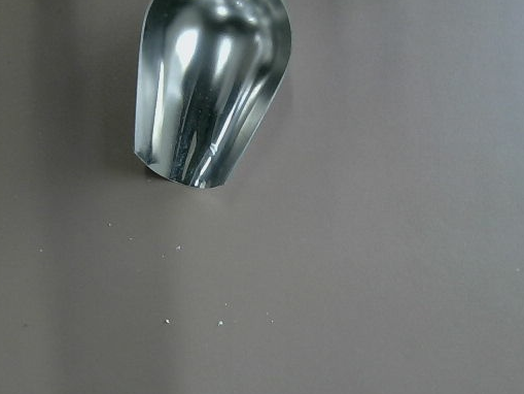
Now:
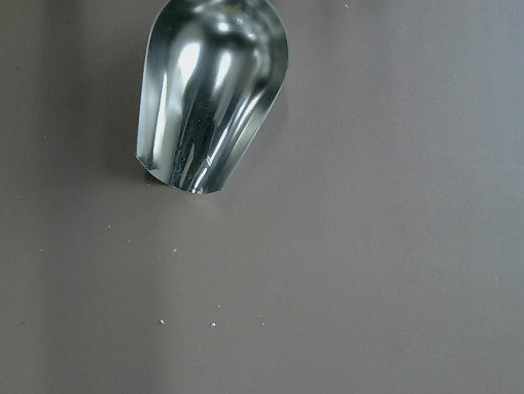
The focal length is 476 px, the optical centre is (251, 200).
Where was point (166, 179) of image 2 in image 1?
[167, 174]
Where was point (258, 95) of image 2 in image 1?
[261, 82]
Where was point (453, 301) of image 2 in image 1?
[472, 294]
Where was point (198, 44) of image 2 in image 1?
[195, 30]
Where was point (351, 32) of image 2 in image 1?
[358, 12]
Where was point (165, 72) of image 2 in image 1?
[161, 61]
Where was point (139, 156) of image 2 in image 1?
[137, 151]
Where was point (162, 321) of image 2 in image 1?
[167, 321]
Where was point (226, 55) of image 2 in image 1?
[226, 40]
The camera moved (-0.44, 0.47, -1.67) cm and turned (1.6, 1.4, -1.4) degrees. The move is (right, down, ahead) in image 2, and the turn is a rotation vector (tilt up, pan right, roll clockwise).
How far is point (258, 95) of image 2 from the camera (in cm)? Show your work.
Match in image 1: (261, 82)
Lens distortion: small
With the camera's turn undone = (261, 82) rotated by (-1.6, -1.4, 1.4) degrees = (252, 96)
Parallax in x = 252 − 258 = -6 px, too small to triangulate
Depth by eye ≈ 34.3 cm
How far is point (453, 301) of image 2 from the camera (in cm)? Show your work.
Match in image 1: (472, 294)
Lens distortion: small
With the camera's turn undone = (472, 294) rotated by (-1.6, -1.4, 1.4) degrees = (457, 312)
Parallax in y = 312 − 301 = 11 px
Pixels from centre = 312 − 200 = 112 px
Depth = (focal length × move down − pixels from centre × move ahead) / parallax = (476 × 0.47 − 112 × (-1.67)) / 11 = (223.72 − (-187.04)) / 11 = 410.76 / 11 = 37.3 cm
